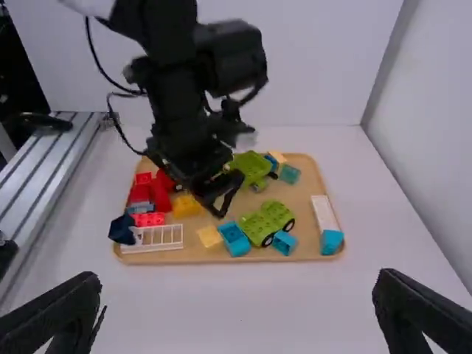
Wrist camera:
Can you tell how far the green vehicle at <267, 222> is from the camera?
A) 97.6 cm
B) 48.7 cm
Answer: B)
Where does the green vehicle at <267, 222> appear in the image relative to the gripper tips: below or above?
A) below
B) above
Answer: B)
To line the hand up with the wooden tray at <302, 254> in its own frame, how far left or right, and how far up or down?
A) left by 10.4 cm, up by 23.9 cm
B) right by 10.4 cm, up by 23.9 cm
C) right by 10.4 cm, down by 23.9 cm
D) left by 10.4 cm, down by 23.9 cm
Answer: C)
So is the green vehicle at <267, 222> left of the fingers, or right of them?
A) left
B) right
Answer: B)
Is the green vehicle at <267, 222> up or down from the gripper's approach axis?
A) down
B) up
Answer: A)
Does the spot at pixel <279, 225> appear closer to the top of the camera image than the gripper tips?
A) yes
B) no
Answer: A)
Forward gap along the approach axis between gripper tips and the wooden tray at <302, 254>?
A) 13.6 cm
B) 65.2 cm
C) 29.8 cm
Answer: C)
